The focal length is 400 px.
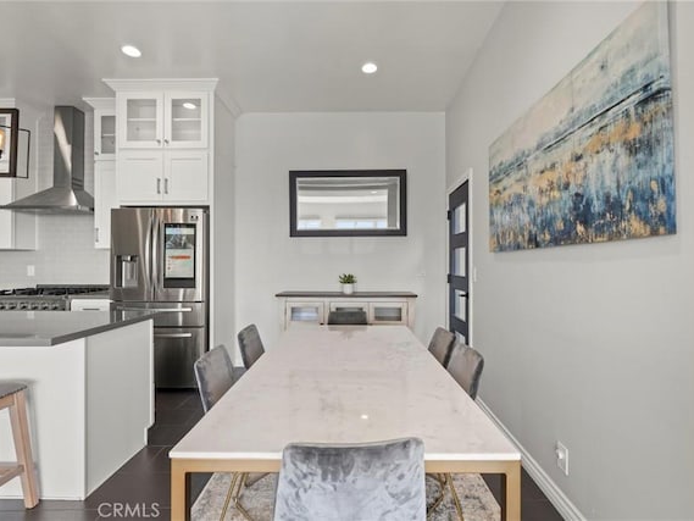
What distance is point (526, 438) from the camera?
2305 mm

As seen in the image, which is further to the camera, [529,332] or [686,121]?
[529,332]

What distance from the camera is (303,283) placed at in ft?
15.0

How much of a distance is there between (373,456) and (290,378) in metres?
0.75

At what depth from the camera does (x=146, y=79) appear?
12.2 feet

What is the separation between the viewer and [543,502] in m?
1.98

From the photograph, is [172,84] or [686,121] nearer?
[686,121]

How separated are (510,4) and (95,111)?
3.97m

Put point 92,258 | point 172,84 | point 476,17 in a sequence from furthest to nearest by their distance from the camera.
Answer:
point 92,258 > point 172,84 > point 476,17

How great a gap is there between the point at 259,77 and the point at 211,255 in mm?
1733

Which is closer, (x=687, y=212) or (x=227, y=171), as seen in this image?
(x=687, y=212)

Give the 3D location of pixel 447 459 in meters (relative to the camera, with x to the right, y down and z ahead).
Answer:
(0.25, 0.49, 0.98)

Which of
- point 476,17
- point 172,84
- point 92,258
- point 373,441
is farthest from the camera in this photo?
point 92,258

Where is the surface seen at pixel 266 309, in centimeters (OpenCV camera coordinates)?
(-93, 56, 458)

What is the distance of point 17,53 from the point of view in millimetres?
3254

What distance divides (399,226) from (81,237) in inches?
144

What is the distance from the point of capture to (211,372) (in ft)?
5.35

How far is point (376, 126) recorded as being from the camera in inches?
179

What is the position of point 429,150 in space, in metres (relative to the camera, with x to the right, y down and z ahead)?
(0.95, -1.26, 4.55)

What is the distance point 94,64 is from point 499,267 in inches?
147

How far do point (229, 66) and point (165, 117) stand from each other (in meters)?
0.84

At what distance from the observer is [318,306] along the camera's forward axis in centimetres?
420

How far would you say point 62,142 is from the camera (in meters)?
4.27
